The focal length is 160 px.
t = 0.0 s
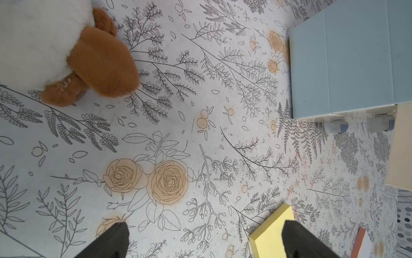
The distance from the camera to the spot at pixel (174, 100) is 0.16 m.
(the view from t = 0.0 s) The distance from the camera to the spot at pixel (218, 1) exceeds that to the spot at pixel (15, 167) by 0.10 m.
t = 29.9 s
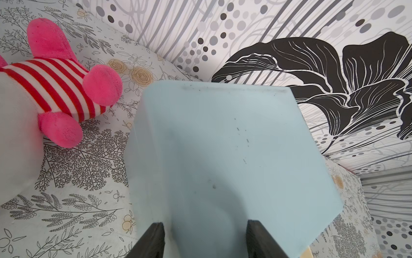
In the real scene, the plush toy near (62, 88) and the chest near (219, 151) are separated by 0.17 m, point to point.
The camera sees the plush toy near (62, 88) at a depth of 0.17 m.
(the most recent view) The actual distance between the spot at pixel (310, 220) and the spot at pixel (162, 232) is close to 0.11 m.
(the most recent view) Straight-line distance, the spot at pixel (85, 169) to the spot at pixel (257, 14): 0.32 m.
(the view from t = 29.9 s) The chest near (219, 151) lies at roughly 0.11 m from the camera.
